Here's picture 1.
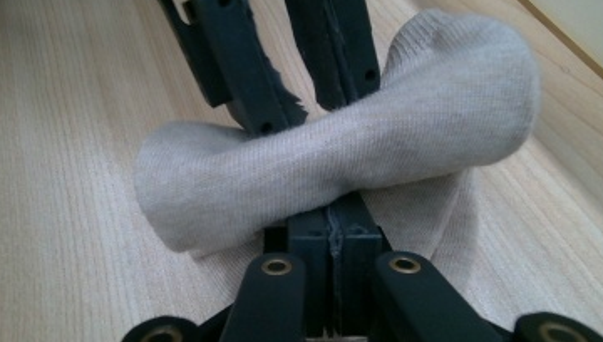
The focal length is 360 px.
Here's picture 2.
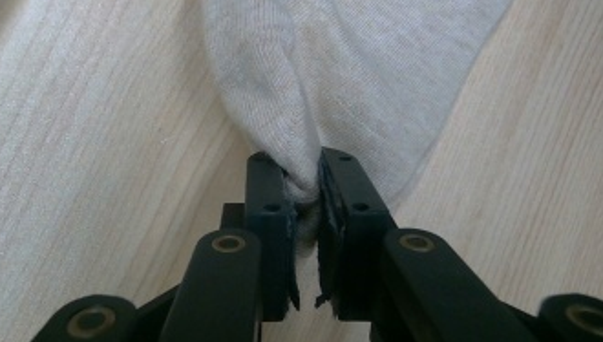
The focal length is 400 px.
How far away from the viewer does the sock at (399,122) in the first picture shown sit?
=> 67 millimetres.
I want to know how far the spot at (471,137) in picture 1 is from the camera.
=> 71 millimetres.
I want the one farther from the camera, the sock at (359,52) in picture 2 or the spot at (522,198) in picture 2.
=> The spot at (522,198) in picture 2.
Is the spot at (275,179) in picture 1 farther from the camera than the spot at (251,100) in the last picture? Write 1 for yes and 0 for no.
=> 0
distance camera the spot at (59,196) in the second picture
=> 98 millimetres.
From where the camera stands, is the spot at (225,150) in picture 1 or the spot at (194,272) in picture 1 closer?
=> The spot at (225,150) in picture 1.
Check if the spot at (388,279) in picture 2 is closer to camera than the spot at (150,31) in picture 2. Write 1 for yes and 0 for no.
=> 1
